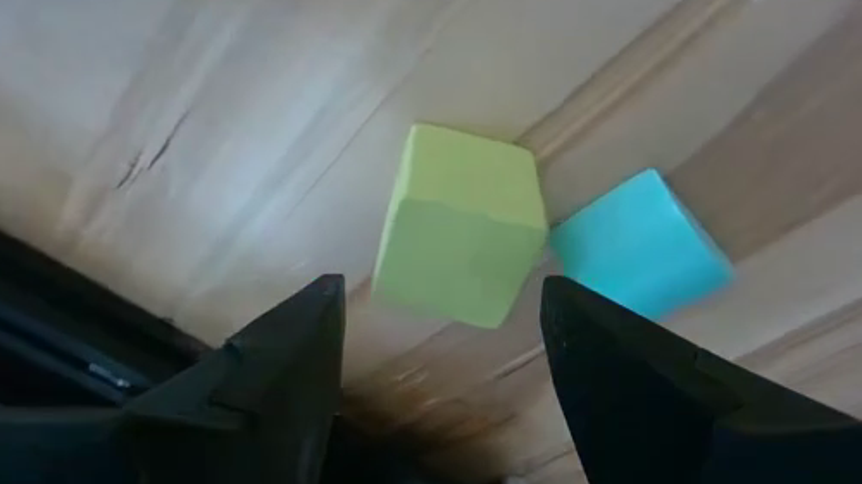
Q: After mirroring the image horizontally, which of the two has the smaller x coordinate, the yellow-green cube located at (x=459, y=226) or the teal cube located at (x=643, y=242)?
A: the teal cube
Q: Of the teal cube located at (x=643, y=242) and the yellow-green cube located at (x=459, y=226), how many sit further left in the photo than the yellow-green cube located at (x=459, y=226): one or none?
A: none
